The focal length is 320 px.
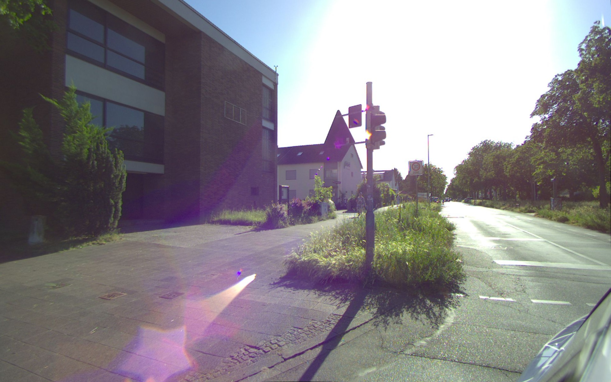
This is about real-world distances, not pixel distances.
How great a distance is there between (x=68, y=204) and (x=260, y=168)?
12421 mm

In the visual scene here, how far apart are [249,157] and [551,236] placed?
15227mm

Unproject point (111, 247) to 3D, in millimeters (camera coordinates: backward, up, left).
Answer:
(-9074, -1659, 5442)

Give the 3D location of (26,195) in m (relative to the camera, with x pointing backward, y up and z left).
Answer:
(-9.40, -0.24, 8.17)

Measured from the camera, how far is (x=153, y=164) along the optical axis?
15511mm

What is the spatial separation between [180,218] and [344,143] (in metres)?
12.3

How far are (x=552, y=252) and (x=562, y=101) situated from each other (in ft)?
64.4

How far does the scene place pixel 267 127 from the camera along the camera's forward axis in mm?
22422

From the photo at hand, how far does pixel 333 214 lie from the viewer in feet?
67.2

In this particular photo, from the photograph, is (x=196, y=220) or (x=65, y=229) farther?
(x=196, y=220)

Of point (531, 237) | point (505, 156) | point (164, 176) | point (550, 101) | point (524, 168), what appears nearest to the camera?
point (531, 237)

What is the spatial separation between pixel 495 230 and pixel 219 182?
13319mm

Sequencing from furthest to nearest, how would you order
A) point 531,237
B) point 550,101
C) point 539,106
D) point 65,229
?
point 539,106 → point 550,101 → point 531,237 → point 65,229

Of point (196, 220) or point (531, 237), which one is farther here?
point (196, 220)

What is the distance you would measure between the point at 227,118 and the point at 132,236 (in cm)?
888

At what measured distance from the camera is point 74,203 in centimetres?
944

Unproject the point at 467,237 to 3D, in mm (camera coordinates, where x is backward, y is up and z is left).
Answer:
(-11588, -1772, -6107)

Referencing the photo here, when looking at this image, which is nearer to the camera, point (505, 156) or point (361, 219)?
point (361, 219)

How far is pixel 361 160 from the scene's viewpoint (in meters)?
50.3

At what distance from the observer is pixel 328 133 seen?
658 centimetres

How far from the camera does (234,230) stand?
13.0 metres

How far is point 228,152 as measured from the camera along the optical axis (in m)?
17.9

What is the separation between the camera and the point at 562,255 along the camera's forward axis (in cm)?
780
